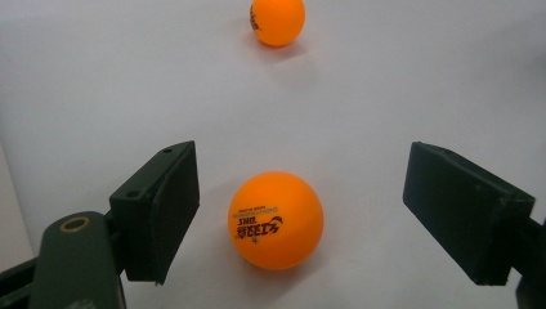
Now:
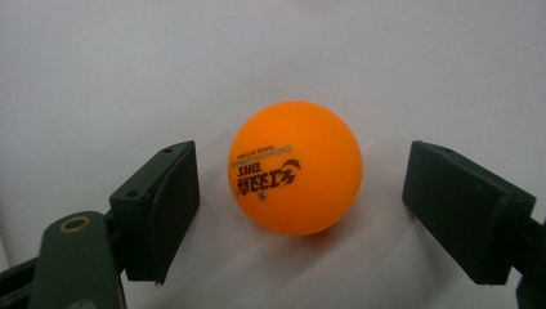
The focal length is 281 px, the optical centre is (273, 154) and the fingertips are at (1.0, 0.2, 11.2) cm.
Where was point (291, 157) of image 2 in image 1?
[277, 215]
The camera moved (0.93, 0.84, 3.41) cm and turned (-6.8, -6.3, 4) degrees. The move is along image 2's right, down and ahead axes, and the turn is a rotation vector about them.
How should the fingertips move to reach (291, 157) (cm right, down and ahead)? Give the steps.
In image 1: (277, 215)
Lens distortion: small
Without the rotation = (277, 215) rotated by (6.8, 6.3, -4) degrees = (311, 180)
Disparity in y = 180 - 157 = 23 px
Pixels from centre = 180 - 154 = 26 px
Depth = (focal length * move down - pixels from centre * move ahead) / disparity = (281 * 0.84 - 26 * 3.41) / 23 = (236.04 - 88.66) / 23 = 147.38 / 23 = 6.4 cm
Right of the camera = (x - centre x) * depth / focal length = (291 - 273) * 6.4 / 281 = 0.4 cm
Down from the camera = (y - centre y) * depth / focal length = (157 - 154) * 6.4 / 281 = 0.1 cm
Offset = (right, down, depth) - fingertips = (0.4, 0.1, 6.4) - (1.0, 0.2, 11.2) = (-0.6, -0.1, -4.8) cm
Between the fingers? maybe
